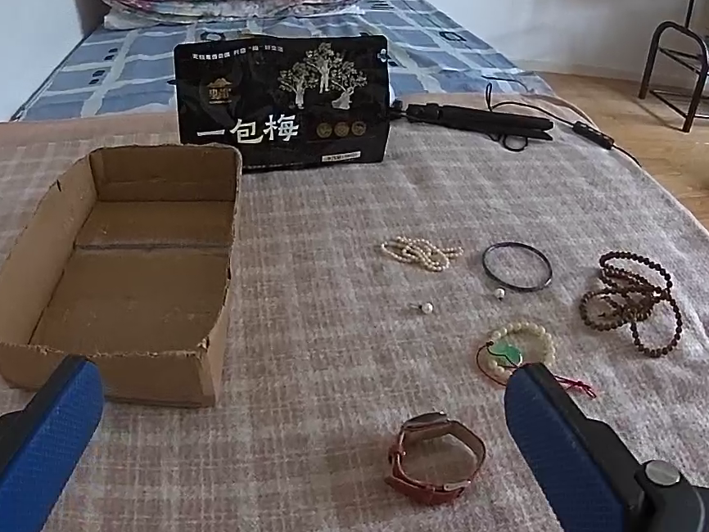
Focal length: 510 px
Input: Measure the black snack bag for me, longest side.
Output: About 23.4 cm.
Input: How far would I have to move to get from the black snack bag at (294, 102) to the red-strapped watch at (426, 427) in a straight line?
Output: About 37.3 cm.
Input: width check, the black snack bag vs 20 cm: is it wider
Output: no
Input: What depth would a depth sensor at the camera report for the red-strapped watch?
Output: It's 29.2 cm away.
